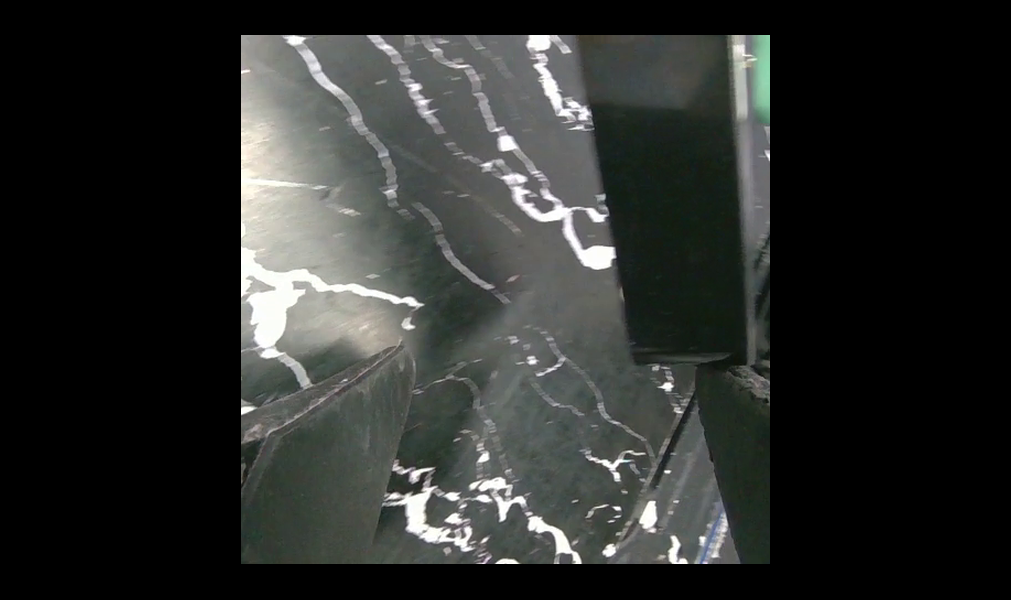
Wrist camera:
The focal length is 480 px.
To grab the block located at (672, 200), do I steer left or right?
right
